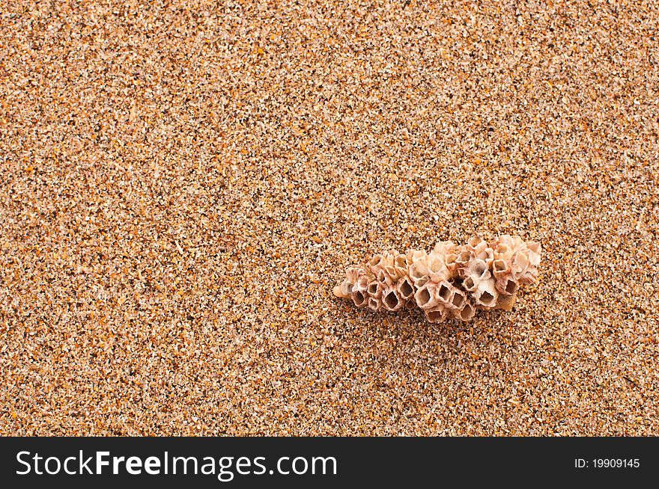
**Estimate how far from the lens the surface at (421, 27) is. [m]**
0.303

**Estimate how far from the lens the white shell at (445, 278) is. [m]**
0.271

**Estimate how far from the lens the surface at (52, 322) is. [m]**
0.282

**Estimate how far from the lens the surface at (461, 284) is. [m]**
0.274

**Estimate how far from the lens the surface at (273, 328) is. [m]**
0.283

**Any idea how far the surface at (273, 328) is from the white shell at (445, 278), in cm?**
5.3

